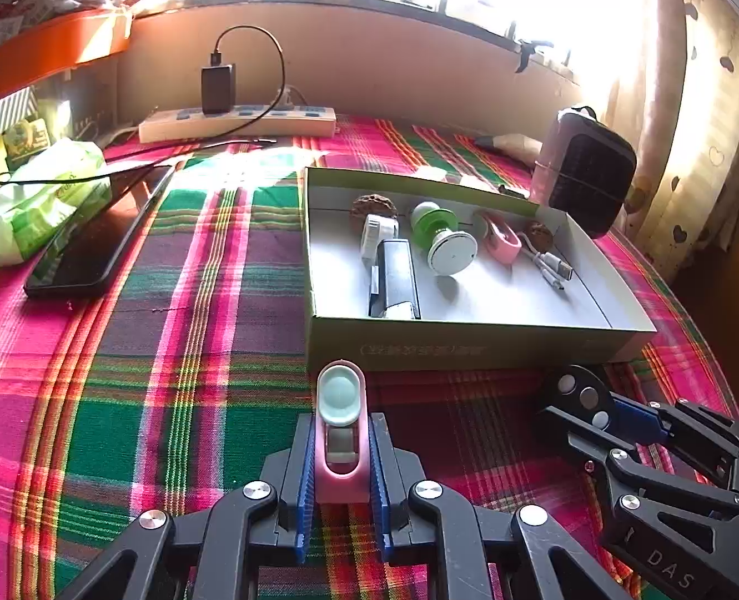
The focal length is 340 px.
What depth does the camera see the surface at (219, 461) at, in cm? about 11.2 cm
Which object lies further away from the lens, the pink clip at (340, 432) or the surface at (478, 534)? the pink clip at (340, 432)
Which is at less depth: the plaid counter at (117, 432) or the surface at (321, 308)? the plaid counter at (117, 432)
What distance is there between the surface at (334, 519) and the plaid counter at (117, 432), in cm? about 9.8 cm
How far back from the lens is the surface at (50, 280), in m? about 0.145 m
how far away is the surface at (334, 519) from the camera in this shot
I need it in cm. about 10.6 cm
